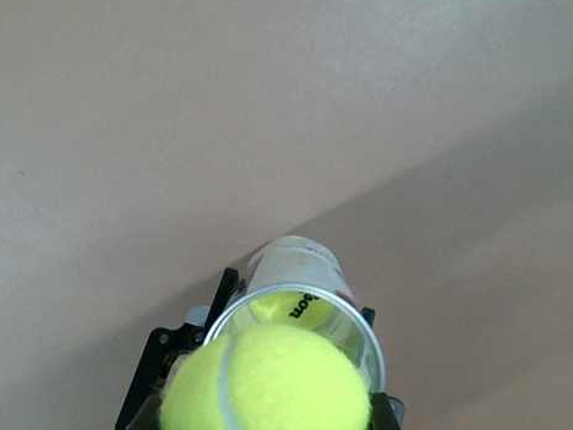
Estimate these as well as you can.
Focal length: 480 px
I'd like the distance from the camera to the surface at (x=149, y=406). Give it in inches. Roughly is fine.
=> About 6 inches.
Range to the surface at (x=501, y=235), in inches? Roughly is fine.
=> About 15 inches.
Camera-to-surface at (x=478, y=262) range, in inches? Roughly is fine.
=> About 15 inches.
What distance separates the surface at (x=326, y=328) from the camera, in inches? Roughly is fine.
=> About 8 inches.
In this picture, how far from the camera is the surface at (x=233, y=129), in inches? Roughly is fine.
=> About 15 inches.
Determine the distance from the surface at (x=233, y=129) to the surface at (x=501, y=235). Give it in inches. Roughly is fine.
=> About 9 inches.
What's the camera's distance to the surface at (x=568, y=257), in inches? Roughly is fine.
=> About 16 inches.
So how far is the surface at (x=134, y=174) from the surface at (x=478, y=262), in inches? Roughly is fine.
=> About 11 inches.
